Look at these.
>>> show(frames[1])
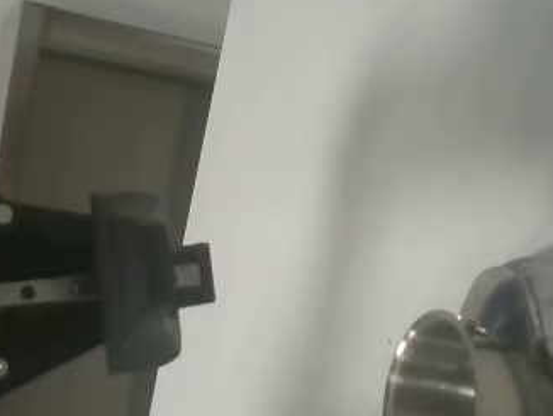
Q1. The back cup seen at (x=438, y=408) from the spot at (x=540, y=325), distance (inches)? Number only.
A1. 1.7

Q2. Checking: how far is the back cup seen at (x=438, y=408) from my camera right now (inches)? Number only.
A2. 12.6

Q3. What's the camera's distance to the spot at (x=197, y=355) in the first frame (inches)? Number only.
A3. 27.4

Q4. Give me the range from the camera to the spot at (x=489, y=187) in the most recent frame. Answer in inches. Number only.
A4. 15.3

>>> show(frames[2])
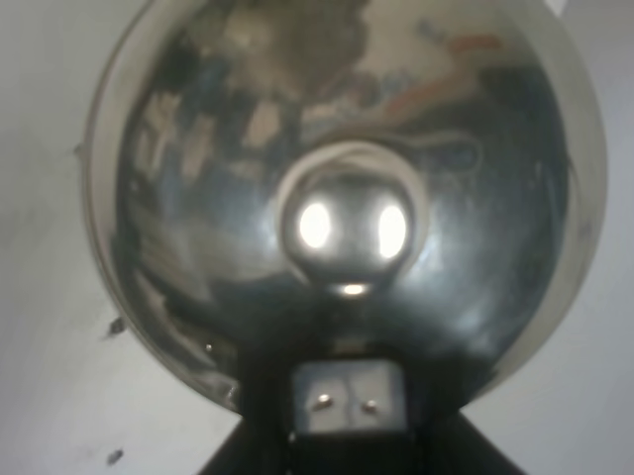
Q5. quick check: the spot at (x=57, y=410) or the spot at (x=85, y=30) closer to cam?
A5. spot at (x=85, y=30)

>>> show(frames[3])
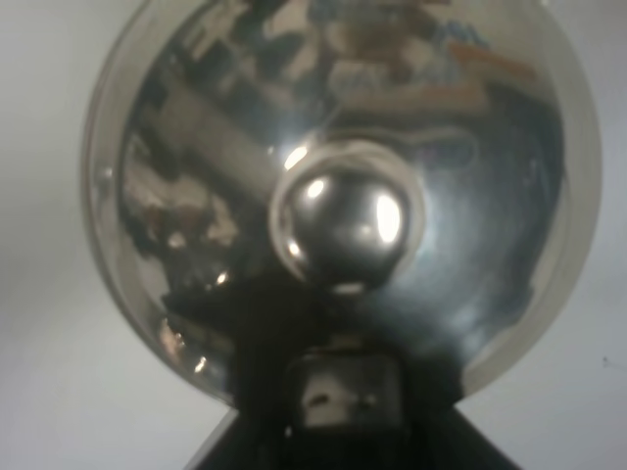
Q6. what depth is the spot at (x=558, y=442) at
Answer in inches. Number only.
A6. 10.8

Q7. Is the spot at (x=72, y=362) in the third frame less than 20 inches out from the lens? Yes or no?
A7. yes

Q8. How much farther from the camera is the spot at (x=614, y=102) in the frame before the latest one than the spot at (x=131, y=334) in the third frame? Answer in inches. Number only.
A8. 4.1

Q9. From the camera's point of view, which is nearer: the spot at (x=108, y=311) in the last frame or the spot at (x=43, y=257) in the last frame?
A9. spot at (x=43, y=257) in the last frame

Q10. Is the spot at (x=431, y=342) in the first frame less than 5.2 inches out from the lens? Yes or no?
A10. no

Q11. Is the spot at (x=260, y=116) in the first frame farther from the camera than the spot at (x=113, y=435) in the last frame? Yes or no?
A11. yes

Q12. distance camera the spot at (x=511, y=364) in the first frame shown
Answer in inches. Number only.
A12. 11.5

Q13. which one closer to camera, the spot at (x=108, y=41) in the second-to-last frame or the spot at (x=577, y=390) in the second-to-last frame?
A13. spot at (x=108, y=41) in the second-to-last frame

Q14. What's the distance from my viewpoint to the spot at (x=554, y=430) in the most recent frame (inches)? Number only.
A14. 10.8

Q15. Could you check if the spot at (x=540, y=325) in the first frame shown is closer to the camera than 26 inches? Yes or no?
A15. yes

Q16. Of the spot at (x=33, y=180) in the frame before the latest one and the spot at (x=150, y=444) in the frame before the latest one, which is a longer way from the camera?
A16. spot at (x=150, y=444) in the frame before the latest one

